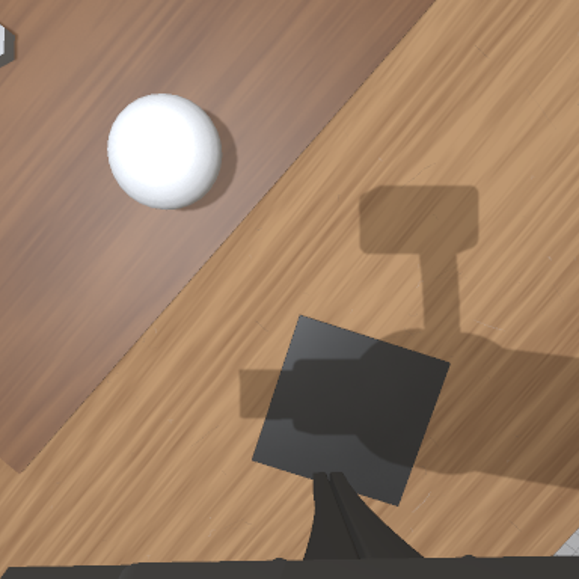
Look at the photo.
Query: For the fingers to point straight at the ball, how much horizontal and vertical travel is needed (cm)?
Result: Left by 5.5 centimetres; up by 10.3 centimetres.
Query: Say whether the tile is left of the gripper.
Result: No.
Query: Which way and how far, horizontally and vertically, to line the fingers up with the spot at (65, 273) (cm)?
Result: Left by 11.2 centimetres; up by 5.1 centimetres.
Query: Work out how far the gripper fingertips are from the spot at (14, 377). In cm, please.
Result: 18.1 centimetres.
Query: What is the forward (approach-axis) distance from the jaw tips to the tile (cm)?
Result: 10.9 centimetres.
